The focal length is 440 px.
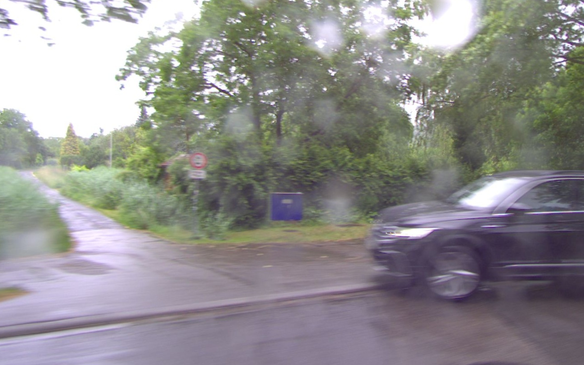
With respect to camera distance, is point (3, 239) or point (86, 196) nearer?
point (3, 239)

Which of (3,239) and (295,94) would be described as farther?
(295,94)

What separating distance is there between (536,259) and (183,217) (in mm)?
17713

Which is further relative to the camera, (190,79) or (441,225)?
(190,79)

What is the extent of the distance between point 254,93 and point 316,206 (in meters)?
5.90

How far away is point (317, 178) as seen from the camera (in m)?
20.3

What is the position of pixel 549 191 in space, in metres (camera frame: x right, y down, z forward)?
(3.50, 0.11, 5.74)

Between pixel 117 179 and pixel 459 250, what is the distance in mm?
27002

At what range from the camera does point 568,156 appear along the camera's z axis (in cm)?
2946

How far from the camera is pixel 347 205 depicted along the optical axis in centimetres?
2078

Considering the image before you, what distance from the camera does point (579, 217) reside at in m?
5.27

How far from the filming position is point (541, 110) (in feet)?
97.8

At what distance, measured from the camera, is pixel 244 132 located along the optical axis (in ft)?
61.0

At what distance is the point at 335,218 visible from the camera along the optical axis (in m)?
19.8

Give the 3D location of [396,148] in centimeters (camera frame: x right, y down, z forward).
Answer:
(1633, -507, 6796)

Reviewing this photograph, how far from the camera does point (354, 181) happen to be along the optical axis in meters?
21.5

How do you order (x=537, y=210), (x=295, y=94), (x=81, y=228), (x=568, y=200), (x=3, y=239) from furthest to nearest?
(x=295, y=94) > (x=81, y=228) > (x=3, y=239) > (x=568, y=200) > (x=537, y=210)

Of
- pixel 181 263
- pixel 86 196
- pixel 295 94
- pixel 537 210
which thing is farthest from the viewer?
pixel 86 196

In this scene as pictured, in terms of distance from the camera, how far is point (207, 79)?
2486cm

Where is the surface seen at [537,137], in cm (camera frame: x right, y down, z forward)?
(1907, -333, 3282)

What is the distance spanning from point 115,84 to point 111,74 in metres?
0.74

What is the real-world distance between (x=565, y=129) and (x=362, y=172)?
61.1ft

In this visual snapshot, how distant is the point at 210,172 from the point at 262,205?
258 centimetres
